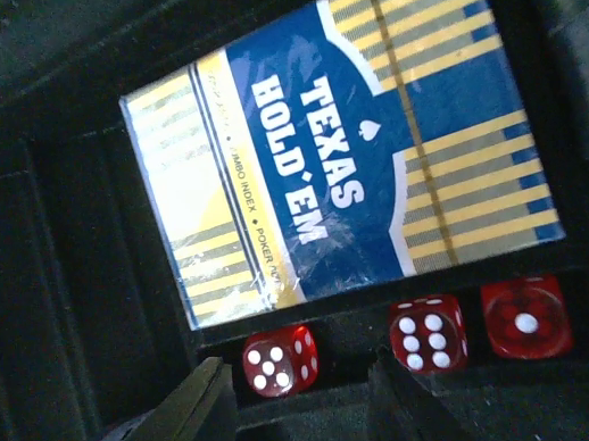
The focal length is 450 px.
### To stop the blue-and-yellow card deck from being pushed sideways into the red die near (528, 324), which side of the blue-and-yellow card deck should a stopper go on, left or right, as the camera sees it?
right

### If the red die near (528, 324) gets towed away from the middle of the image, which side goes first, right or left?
right

